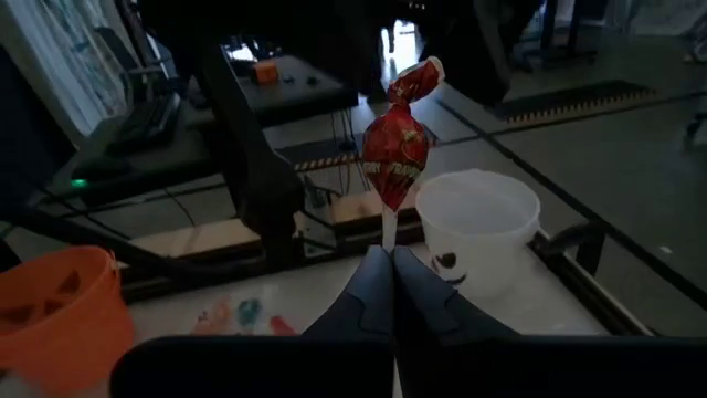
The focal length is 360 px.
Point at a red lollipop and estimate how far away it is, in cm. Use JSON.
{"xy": [397, 155], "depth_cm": 10.6}
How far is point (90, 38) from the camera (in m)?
3.119
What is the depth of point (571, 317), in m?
0.421
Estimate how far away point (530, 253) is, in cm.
51.7
